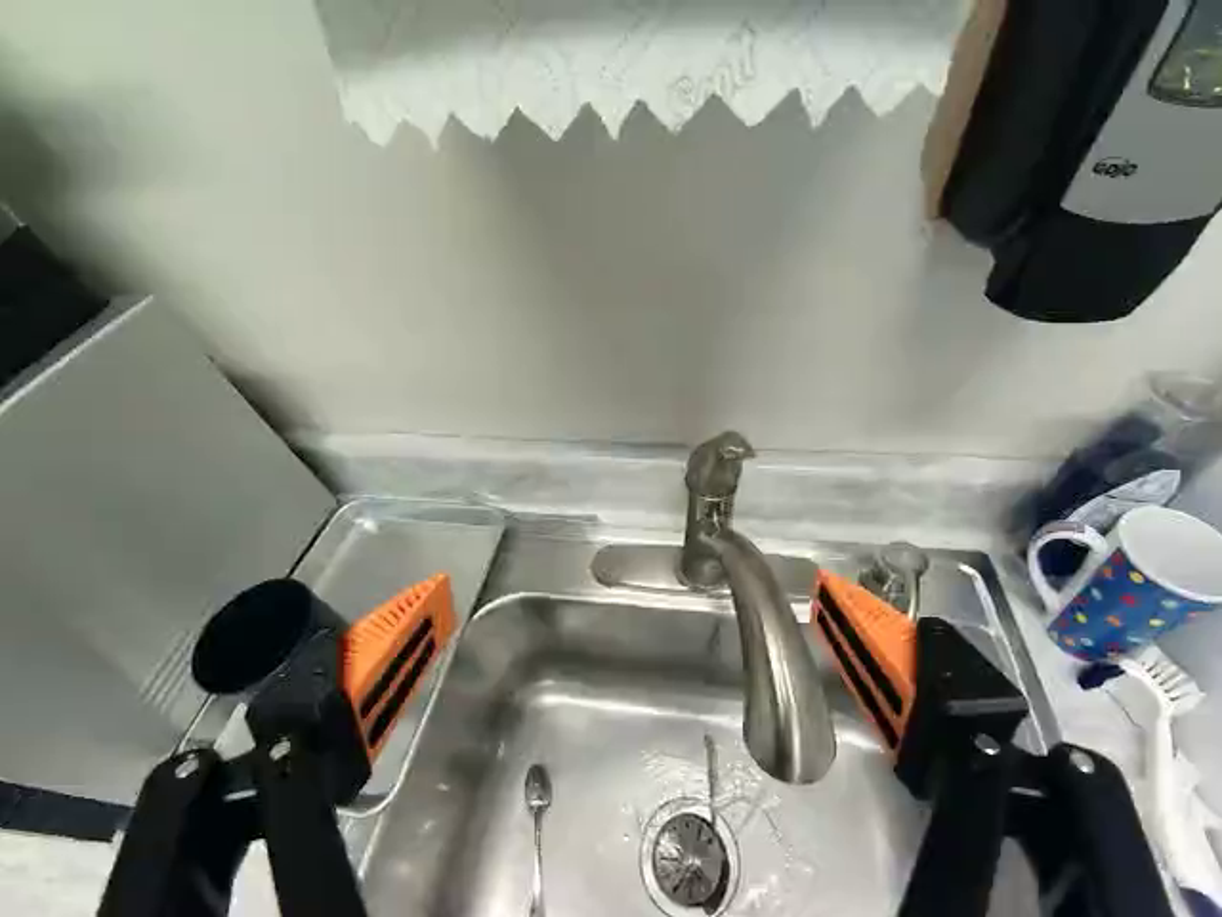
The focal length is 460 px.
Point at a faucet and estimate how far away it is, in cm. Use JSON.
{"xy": [774, 661], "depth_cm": 26.4}
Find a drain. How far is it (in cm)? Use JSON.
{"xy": [688, 862], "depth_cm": 52.0}
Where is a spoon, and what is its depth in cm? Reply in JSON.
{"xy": [537, 807], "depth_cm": 55.6}
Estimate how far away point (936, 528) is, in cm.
52.5
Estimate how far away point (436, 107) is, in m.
0.154
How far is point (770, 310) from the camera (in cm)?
39.3
